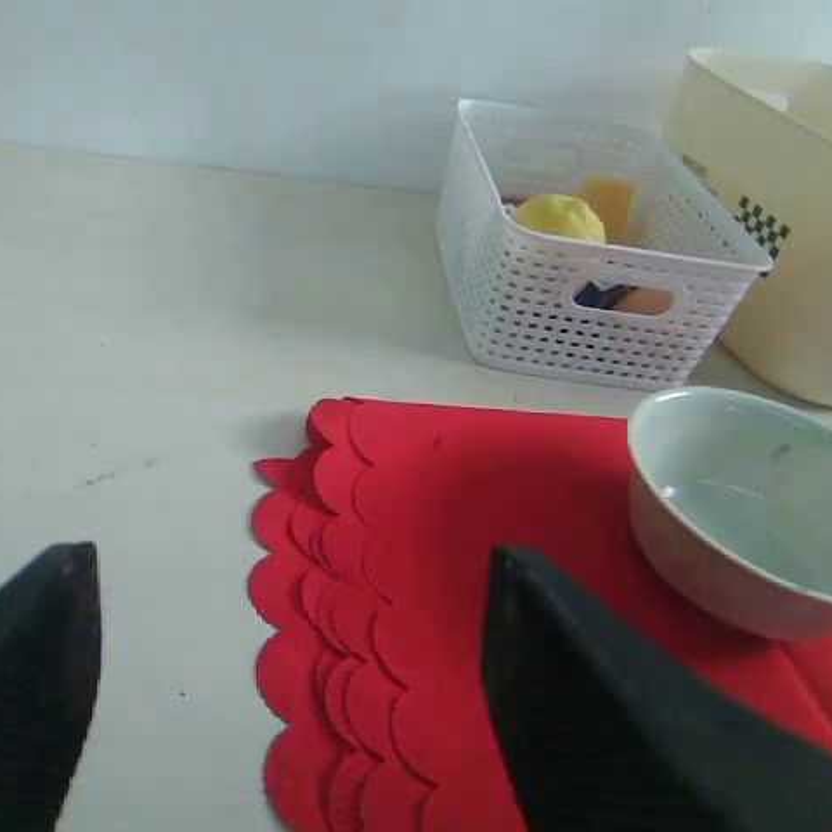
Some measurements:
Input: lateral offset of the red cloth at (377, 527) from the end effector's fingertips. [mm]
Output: Right: 35 millimeters
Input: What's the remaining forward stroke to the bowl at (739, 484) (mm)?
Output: About 258 millimeters
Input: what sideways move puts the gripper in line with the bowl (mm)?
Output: Right: 207 millimeters
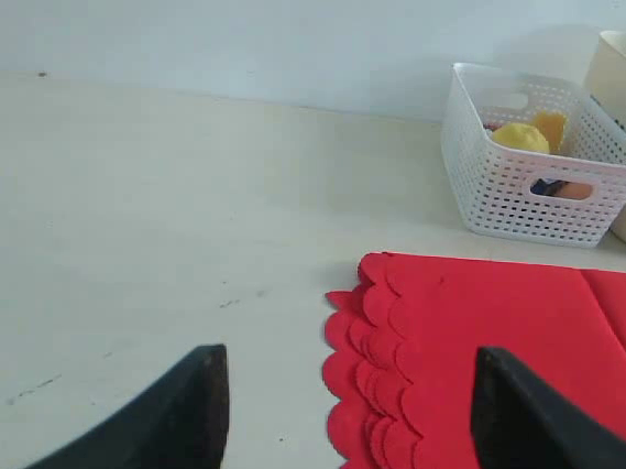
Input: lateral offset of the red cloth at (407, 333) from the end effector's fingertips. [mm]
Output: Right: 38 millimeters
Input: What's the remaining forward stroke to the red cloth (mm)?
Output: About 223 millimeters
